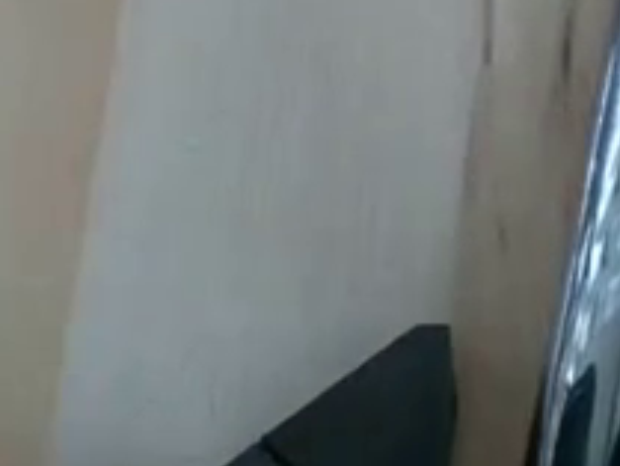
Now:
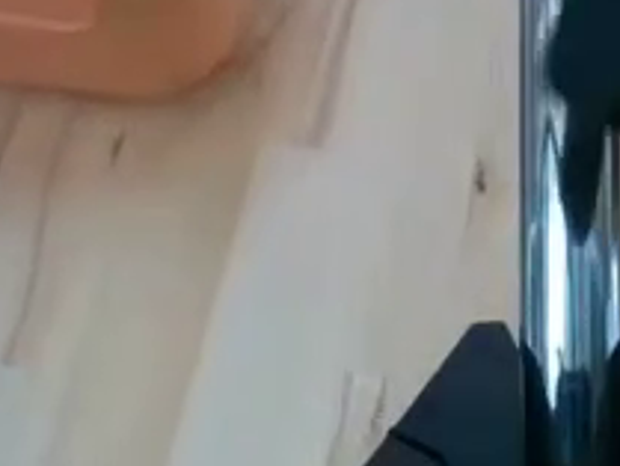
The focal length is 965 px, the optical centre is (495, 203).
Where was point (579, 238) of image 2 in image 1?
moved
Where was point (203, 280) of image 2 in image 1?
out of view
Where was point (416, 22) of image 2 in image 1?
out of view
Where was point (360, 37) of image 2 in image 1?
out of view
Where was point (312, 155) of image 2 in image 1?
out of view
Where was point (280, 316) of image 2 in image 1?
out of view
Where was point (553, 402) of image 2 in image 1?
moved
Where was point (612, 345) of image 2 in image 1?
on the gripper
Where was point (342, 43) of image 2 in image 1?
out of view
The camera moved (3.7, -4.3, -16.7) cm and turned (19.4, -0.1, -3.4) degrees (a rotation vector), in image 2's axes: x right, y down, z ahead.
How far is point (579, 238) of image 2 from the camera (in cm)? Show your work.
Match in image 1: it moved, so can't triangulate
Depth by eye ≈ 10.4 cm
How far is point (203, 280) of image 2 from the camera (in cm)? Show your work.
Match in image 1: out of view, so can't triangulate
Depth by eye ≈ 29.0 cm
